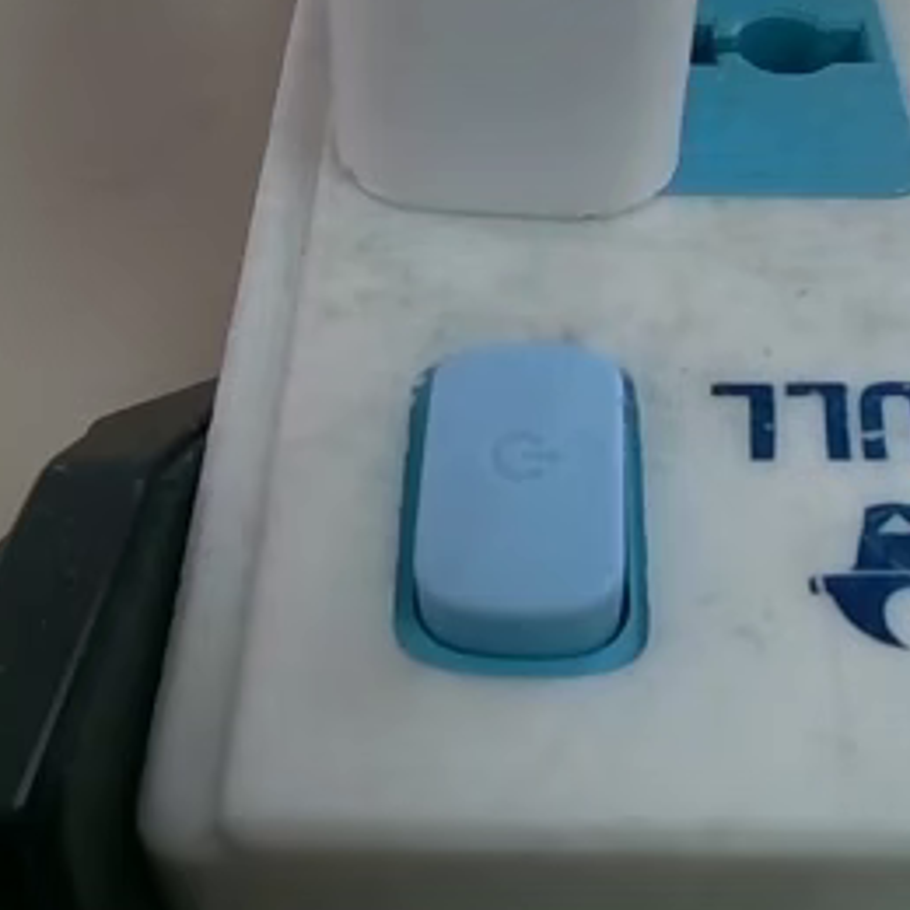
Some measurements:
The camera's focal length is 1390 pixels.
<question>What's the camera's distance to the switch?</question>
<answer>0.077 m</answer>
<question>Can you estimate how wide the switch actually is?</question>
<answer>0.011 m</answer>
